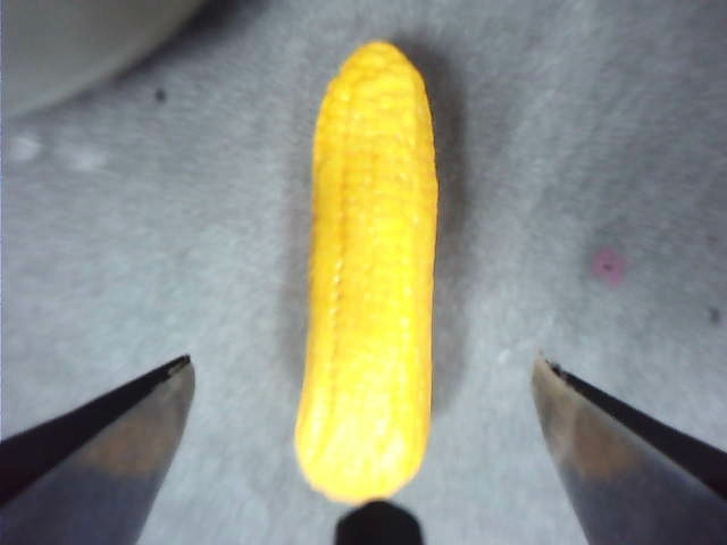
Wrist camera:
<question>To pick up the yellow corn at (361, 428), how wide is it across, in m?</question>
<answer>0.035 m</answer>
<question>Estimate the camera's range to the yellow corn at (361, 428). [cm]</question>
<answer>13.9 cm</answer>
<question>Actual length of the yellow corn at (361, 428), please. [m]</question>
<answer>0.130 m</answer>
